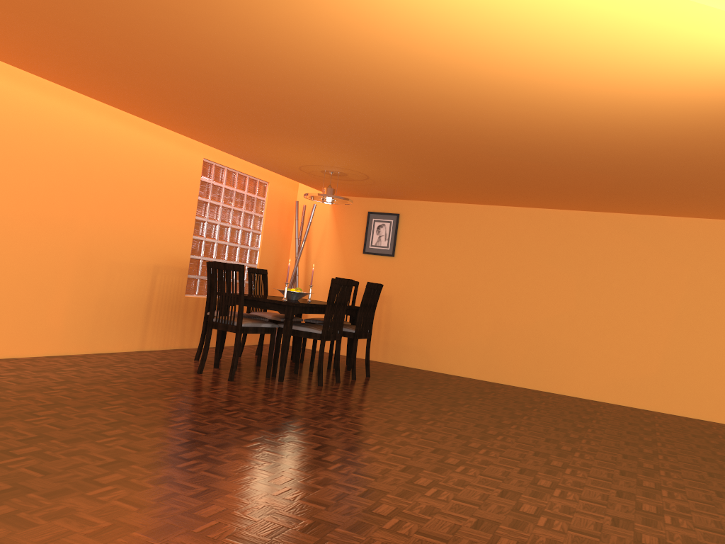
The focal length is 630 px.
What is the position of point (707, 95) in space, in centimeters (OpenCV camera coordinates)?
(142, -73, 259)

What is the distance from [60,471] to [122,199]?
10.0 feet

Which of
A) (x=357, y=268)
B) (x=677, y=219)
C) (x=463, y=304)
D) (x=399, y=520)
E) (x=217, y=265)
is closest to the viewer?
(x=399, y=520)

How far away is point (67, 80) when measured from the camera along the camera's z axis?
11.8 feet

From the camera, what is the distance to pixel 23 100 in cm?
399

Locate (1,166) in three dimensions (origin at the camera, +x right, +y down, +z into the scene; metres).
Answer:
(-2.24, -0.65, 3.91)

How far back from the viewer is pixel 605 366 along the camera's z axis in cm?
567

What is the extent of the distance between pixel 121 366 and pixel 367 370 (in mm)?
1994

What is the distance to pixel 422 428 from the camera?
3547 mm

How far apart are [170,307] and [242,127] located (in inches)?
76.3

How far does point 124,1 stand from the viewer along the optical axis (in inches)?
94.3

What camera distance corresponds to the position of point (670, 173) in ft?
13.1

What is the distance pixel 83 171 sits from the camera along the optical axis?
4457 mm

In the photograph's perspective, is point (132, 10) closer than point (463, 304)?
Yes

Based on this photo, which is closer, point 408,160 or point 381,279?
point 408,160

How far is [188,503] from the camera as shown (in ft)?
6.53

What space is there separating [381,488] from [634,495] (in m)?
1.18

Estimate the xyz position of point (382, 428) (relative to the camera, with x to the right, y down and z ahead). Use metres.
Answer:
(0.11, 0.85, 3.42)

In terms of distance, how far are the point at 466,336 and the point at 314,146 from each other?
8.75 ft

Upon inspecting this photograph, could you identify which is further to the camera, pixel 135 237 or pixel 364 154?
pixel 135 237

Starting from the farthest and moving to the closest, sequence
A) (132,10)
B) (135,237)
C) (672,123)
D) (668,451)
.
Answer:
(135,237) > (668,451) > (672,123) > (132,10)

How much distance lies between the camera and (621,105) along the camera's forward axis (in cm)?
284

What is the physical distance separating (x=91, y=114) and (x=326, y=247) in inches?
119
